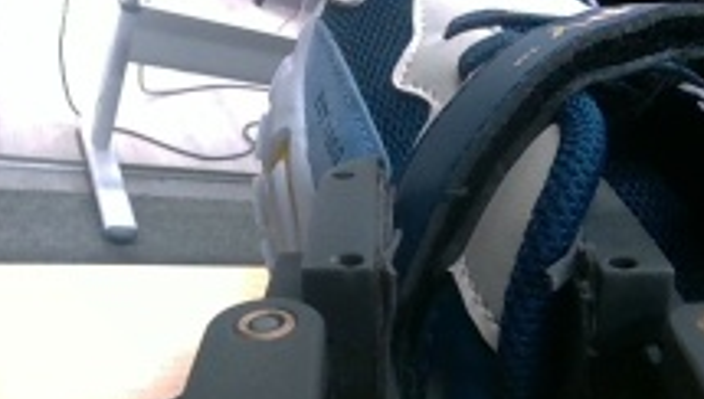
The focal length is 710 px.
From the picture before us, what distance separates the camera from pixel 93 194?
168.3cm

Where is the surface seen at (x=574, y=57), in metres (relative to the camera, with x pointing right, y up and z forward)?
(0.030, 0.019, 0.093)

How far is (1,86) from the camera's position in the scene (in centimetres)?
194.2

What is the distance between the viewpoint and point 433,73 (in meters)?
0.150

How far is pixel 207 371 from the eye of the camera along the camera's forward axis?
0.069 m

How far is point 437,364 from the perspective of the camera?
0.307ft

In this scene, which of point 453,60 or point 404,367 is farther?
point 453,60

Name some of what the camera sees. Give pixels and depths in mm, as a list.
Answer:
- sneaker collar [571, 161]: 90 mm

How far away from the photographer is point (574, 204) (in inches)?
3.45

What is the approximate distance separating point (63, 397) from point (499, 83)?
14.16 inches

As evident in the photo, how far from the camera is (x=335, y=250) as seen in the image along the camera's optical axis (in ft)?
0.282

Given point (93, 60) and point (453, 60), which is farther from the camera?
point (93, 60)

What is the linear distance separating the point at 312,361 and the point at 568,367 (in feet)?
0.112

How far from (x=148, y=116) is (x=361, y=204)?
211.3 cm

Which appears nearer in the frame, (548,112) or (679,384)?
(679,384)

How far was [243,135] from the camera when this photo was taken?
7.300 feet

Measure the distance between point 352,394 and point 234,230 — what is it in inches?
67.27

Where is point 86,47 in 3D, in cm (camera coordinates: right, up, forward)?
(-67.3, 38.9, 190.0)
